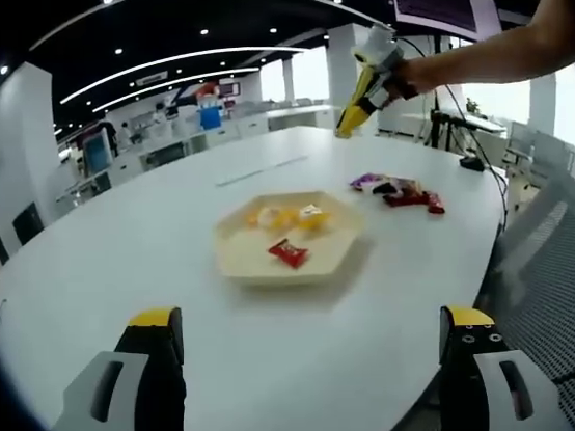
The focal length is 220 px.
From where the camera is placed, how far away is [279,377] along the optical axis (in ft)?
0.499

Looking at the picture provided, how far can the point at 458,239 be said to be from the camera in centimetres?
26.0

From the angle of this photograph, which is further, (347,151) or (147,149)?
(147,149)

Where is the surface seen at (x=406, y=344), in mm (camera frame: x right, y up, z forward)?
(107, -120, 156)

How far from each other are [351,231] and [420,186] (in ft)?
0.763

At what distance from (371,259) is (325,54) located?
5.824m

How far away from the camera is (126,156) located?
1934mm

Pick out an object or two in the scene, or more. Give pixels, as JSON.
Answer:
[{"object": "mesh chair", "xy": [559, 274]}]

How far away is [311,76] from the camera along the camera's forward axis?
16.137ft

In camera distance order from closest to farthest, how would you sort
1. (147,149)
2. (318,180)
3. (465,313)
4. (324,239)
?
(465,313) → (324,239) → (318,180) → (147,149)

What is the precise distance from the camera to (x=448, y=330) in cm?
7.0

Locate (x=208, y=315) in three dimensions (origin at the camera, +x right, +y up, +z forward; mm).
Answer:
(-92, -112, 220)

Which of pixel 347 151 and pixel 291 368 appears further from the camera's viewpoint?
pixel 347 151

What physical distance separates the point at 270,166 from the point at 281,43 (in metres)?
5.854

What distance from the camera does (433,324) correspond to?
16.4 centimetres

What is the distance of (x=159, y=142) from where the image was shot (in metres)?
1.990

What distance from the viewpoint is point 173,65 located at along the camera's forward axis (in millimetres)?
4375

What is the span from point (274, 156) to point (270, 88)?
578.1 cm
